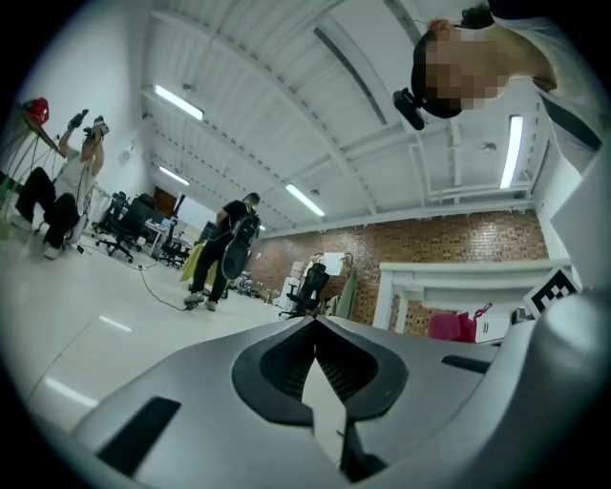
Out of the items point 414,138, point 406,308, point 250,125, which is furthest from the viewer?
point 250,125

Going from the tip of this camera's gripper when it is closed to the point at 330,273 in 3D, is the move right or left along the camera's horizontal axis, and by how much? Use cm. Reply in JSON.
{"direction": "right", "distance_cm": 39.9}

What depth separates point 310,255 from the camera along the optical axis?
417.6 cm

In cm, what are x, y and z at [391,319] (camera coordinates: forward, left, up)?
(213.6, -139.1, -129.1)

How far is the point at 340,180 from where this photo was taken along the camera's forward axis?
291.3 cm

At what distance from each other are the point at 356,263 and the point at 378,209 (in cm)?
147.1

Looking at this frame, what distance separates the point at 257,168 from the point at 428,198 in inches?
147.57

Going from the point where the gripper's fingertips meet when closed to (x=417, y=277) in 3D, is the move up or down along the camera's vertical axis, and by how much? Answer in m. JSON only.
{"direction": "down", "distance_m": 0.072}

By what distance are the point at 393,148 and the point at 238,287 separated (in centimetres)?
503.1

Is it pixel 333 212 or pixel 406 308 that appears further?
pixel 333 212

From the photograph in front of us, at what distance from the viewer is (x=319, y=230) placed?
4420mm

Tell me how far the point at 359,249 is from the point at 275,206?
3.09 metres

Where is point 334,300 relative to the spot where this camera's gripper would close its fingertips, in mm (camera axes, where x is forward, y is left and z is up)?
(2342, -411, -938)

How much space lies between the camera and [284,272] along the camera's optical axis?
4.59m

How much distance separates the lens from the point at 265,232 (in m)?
6.79

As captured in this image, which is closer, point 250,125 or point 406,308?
point 406,308

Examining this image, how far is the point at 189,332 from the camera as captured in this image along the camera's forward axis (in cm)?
81.5

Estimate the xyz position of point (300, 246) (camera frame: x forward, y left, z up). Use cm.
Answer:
(467.8, 35.0, -7.3)

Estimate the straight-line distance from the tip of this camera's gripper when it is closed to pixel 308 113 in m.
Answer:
2.60

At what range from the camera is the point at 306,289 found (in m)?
2.46

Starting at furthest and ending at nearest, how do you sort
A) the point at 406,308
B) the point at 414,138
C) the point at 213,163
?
the point at 213,163 → the point at 414,138 → the point at 406,308

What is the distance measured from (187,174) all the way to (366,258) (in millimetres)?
6326

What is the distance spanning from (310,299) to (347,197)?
247.2 cm

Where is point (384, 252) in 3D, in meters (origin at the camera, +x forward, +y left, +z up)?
(2.789, -1.508, -0.164)

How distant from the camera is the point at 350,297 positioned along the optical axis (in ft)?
7.98

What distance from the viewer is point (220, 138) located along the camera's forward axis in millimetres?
2335

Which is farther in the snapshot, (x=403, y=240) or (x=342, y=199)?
(x=342, y=199)
